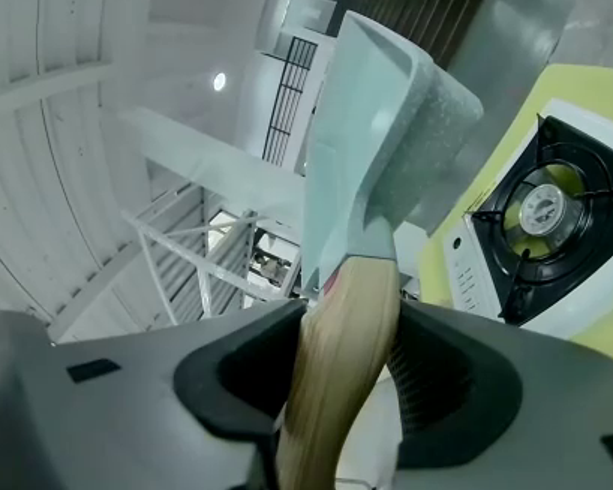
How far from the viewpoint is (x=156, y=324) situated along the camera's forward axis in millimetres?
3688

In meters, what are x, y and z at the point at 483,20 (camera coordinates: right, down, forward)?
(1.592, -1.993, 0.986)

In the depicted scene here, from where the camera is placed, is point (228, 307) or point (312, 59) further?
point (312, 59)

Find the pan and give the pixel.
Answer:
[370, 138]

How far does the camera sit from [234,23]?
4264 mm

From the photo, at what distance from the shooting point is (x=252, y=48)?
17.161 ft

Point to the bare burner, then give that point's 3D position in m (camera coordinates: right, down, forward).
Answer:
(546,206), at (0.291, -0.029, 0.182)

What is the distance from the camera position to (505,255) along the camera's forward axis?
23.6 centimetres

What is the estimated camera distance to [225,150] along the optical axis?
4.364 ft

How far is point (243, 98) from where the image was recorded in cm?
618.8

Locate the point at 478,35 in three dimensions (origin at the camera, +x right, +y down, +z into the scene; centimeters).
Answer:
(152.8, -182.6, 107.2)

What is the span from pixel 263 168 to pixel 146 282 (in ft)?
8.797

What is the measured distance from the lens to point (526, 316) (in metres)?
0.177

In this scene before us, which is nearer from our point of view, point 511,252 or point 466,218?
point 511,252

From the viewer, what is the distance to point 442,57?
1.635 m

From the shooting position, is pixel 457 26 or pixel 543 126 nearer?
pixel 543 126

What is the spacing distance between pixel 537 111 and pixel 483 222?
26.5 cm

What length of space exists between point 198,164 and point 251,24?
21.193 ft

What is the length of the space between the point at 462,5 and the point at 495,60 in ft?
4.513
